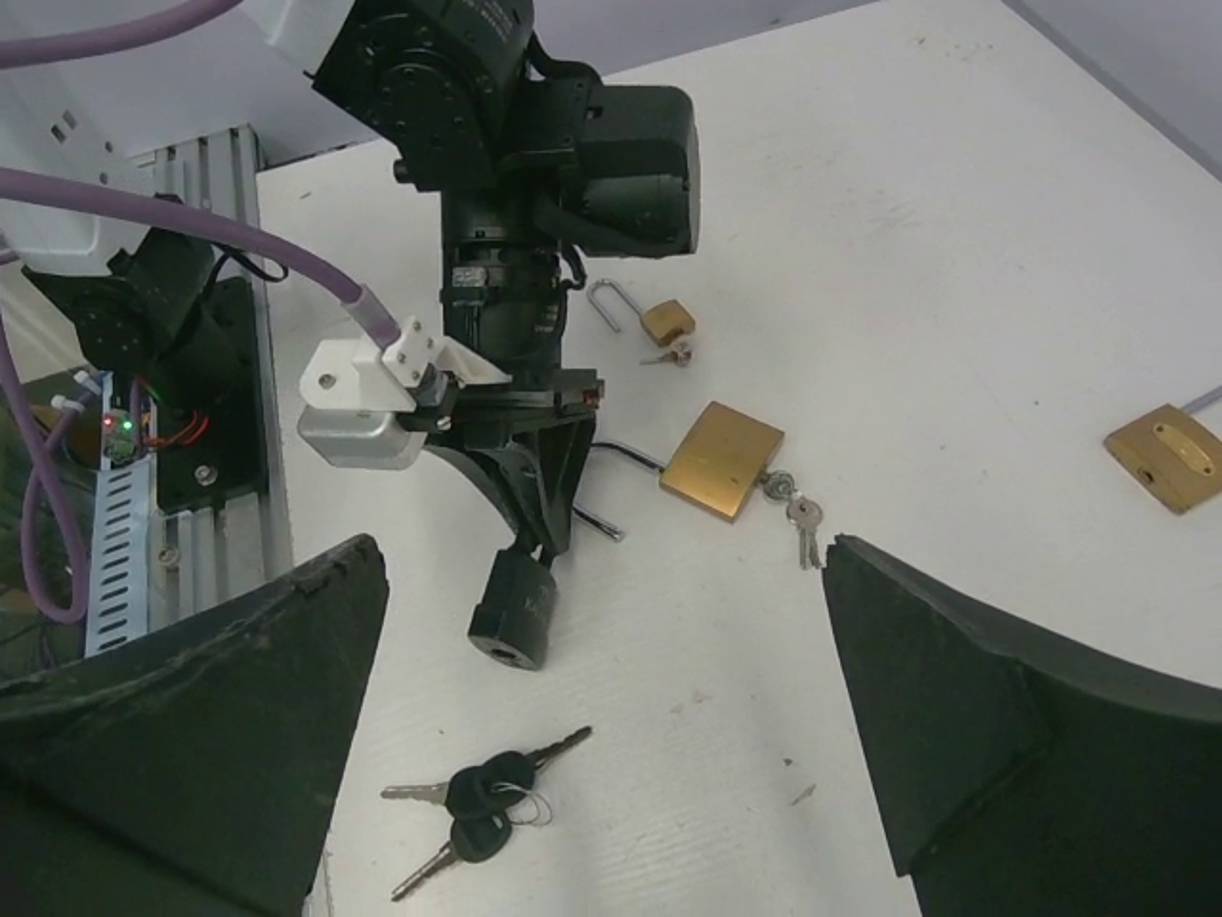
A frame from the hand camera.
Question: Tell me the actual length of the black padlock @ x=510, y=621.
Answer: 5.4 cm.

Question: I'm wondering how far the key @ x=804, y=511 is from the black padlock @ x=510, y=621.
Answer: 18.5 cm.

